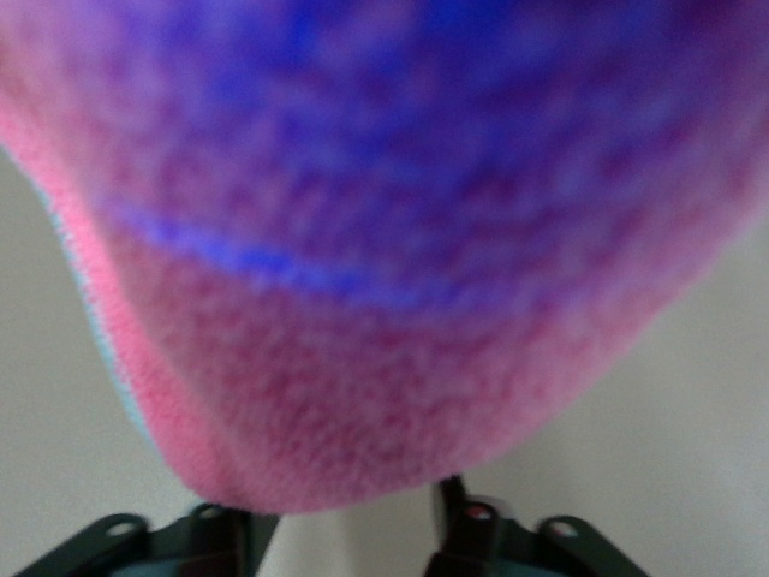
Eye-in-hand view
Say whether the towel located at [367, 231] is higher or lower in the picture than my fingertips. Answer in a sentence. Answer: In the picture, the towel located at [367, 231] appears higher than the fingertips.
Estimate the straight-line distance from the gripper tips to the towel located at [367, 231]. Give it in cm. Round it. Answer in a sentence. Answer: The towel is 10 centimetres away.
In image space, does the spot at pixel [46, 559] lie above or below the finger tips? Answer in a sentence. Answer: In the picture, the spot at pixel [46, 559] is below the finger tips.
